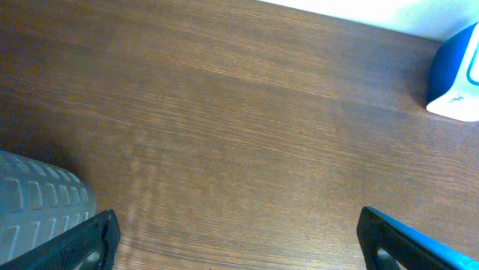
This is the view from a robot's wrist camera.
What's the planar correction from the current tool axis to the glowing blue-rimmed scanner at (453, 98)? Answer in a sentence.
The alignment correction needed for the glowing blue-rimmed scanner at (453, 98) in the gripper frame is 31.2 centimetres right and 3.4 centimetres down.
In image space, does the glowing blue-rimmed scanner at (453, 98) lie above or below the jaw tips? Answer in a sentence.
In the photo, the glowing blue-rimmed scanner at (453, 98) is above the jaw tips.
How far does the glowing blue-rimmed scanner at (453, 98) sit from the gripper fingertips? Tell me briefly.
About 41.5 centimetres from the glowing blue-rimmed scanner at (453, 98).
